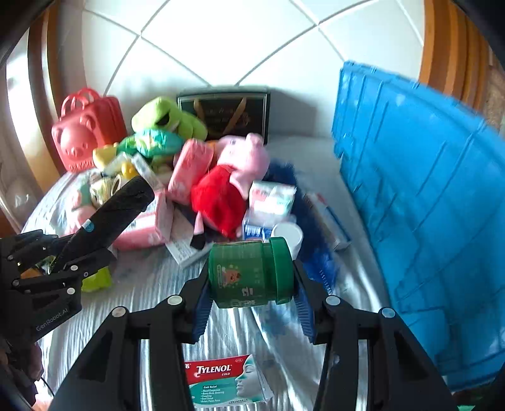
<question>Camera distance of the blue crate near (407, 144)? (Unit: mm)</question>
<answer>168 mm</answer>
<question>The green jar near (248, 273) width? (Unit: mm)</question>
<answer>43 mm</answer>
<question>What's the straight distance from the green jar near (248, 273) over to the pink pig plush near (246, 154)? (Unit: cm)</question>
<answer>27.1 cm</answer>
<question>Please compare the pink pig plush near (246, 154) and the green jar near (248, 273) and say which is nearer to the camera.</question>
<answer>the green jar</answer>
